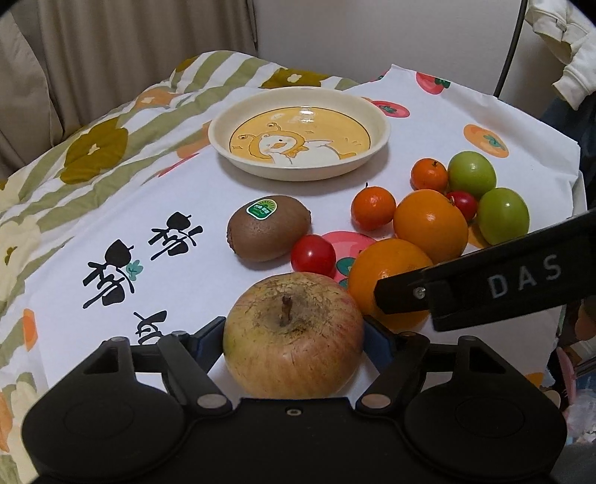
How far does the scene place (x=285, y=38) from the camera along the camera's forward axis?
3.288ft

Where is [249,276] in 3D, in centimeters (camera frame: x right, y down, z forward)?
(-3.2, 1.3, 20.4)

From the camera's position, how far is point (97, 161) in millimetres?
620

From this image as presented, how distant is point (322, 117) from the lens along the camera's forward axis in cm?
32.6

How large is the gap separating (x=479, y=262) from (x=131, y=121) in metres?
0.884

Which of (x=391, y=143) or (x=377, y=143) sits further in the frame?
(x=391, y=143)

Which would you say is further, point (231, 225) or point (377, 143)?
point (377, 143)

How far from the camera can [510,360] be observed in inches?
5.93

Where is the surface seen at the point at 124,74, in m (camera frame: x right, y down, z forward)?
(-0.735, -0.802, 0.842)

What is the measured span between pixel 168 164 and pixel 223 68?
1.884ft

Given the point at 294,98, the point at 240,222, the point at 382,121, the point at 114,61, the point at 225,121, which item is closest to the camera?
the point at 240,222

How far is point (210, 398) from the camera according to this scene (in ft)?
0.201

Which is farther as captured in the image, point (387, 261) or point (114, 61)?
point (114, 61)

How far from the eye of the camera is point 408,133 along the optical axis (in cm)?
31.7

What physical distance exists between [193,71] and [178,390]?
1.170 meters

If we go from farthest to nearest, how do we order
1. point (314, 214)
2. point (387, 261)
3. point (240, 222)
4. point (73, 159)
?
point (73, 159) > point (314, 214) > point (240, 222) > point (387, 261)

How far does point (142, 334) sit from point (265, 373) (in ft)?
0.403

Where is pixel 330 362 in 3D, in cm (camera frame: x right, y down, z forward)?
(1.5, 4.3, 10.8)

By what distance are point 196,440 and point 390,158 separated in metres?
0.310

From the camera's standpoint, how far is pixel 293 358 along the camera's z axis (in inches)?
4.19

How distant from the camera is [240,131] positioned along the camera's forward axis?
311mm

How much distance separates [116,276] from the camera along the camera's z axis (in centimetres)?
20.8

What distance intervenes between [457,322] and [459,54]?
96.1cm
